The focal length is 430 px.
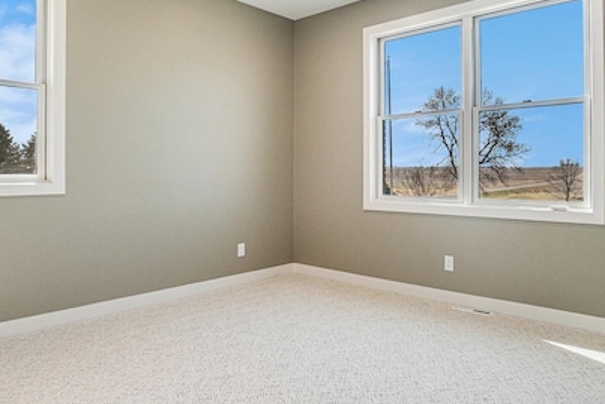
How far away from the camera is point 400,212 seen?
410 cm

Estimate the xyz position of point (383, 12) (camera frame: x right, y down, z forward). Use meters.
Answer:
(0.81, -1.87, 4.12)

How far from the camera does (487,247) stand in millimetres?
3487

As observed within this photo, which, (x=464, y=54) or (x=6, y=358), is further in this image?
(x=464, y=54)

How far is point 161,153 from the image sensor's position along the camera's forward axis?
4018 millimetres

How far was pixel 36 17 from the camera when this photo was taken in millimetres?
3400

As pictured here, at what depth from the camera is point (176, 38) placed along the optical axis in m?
4.04

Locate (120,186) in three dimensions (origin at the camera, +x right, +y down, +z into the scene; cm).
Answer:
(-148, -14, 380)

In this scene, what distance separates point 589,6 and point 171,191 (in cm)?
374

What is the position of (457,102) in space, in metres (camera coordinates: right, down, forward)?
(1.41, -0.90, 3.75)

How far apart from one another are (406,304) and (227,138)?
2374mm

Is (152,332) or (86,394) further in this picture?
(152,332)

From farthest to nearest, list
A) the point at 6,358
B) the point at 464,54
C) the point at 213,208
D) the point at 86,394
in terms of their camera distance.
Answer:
the point at 213,208 > the point at 464,54 > the point at 6,358 > the point at 86,394

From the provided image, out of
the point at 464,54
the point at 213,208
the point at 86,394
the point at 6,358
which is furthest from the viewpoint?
the point at 213,208

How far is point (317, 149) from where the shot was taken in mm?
4829

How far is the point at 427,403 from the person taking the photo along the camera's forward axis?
2.13 metres

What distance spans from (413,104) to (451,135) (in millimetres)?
524

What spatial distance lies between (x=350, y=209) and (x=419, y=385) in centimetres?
239

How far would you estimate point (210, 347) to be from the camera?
116 inches

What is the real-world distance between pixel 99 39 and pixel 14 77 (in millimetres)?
659

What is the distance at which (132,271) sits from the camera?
3.89 meters

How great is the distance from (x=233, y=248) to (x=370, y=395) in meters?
2.60

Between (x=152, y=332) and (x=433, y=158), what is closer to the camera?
(x=152, y=332)
